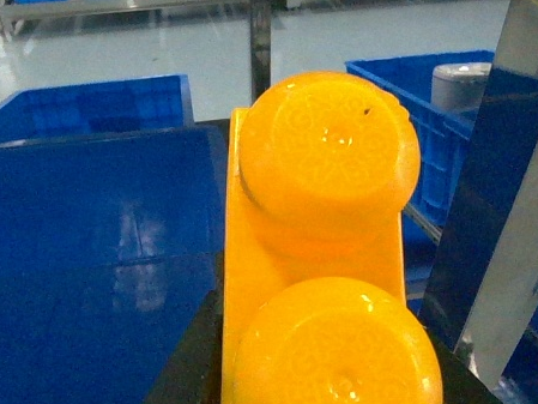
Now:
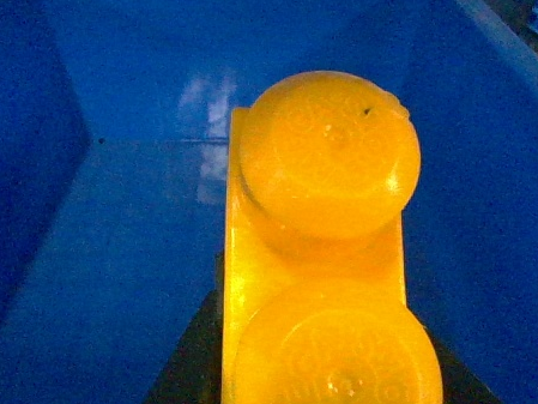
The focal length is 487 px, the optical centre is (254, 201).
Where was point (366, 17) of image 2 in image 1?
[169, 167]
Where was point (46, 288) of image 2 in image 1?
out of view
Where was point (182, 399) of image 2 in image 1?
on the gripper
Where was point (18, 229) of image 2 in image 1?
out of view
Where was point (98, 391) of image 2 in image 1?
out of view
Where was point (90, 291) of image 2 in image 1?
out of view
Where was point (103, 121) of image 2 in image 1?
out of view
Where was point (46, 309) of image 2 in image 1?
out of view
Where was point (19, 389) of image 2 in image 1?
out of view
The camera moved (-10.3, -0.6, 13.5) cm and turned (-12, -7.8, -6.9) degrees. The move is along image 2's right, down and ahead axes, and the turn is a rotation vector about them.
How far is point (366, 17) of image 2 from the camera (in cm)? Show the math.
Match in image 1: (169, 167)
Lens distortion: small
Corrected for the turn = (169, 167) rotated by (12, 7.8, 6.9) degrees = (245, 56)
Shift in x = 245 - 366 = -121 px
Pixels from centre = 245 - 254 = -9 px
Depth = (focal length × move right - pixels from centre × move ahead) / shift = (487 × (-10.3) - (-9) × 13.5) / (-121) = (-5016.1 - (-121.5)) / (-121) = -4894.6 / (-121) = 40.5 cm
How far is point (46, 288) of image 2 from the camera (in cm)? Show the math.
Match in image 1: out of view, so can't triangulate
Depth ≈ 36.2 cm
